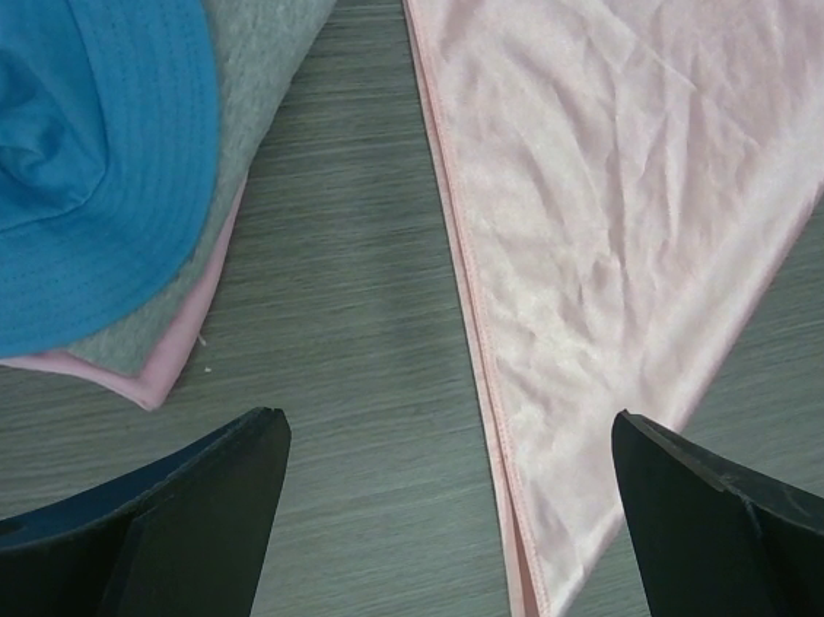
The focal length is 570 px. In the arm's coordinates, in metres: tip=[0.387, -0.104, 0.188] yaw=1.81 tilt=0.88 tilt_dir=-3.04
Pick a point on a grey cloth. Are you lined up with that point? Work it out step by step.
Grey cloth: pixel (264, 40)
Going straight down, the gripper lands at: (399, 384)
Error right in the image ≈ -0.064 m
Error up in the image ≈ 0.156 m
Image right, in the arm's axes = (cos(yaw), sin(yaw)) = (cos(1.81), sin(1.81)) = (-0.237, 0.972)
Image up, in the arm's axes = (-sin(yaw), cos(yaw)) = (-0.972, -0.237)
Move = error right × image right + error up × image up = -0.064 × (-0.237, 0.972) + 0.156 × (-0.972, -0.237) = (-0.136, -0.099) m
Goal = tip + move = (0.387, -0.104) + (-0.136, -0.099) = (0.251, -0.203) m
Length of the move = √((-0.136)² + (-0.099)²) = 0.168 m
Lined up (within 0.02 m)? 0.168 ≥ 0.02, so no
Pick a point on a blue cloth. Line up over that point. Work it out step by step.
Blue cloth: pixel (105, 83)
Going straight down, the gripper lands at: (399, 384)
Error right in the image ≈ -0.127 m
Error up in the image ≈ 0.130 m
Image right, in the arm's axes = (cos(yaw), sin(yaw)) = (cos(1.81), sin(1.81)) = (-0.237, 0.972)
Image up, in the arm's axes = (-sin(yaw), cos(yaw)) = (-0.972, -0.237)
Move = error right × image right + error up × image up = -0.127 × (-0.237, 0.972) + 0.130 × (-0.972, -0.237) = (-0.096, -0.154) m
Goal = tip + move = (0.387, -0.104) + (-0.096, -0.154) = (0.291, -0.258) m
Length of the move = √((-0.096)² + (-0.154)²) = 0.181 m
Lined up before the move (within 0.02 m)? 0.181 ≥ 0.02, so no
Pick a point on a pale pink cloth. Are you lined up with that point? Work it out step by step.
Pale pink cloth: pixel (638, 152)
Going straight down, the gripper lands at: (399, 384)
Error right in the image ≈ 0.139 m
Error up in the image ≈ 0.135 m
Image right, in the arm's axes = (cos(yaw), sin(yaw)) = (cos(1.81), sin(1.81)) = (-0.237, 0.972)
Image up, in the arm's axes = (-sin(yaw), cos(yaw)) = (-0.972, -0.237)
Move = error right × image right + error up × image up = 0.139 × (-0.237, 0.972) + 0.135 × (-0.972, -0.237) = (-0.164, 0.103) m
Goal = tip + move = (0.387, -0.104) + (-0.164, 0.103) = (0.223, -0.001) m
Length of the move = √((-0.164)² + 0.103²) = 0.194 m
Lined up (within 0.02 m)? 0.194 ≥ 0.02, so no
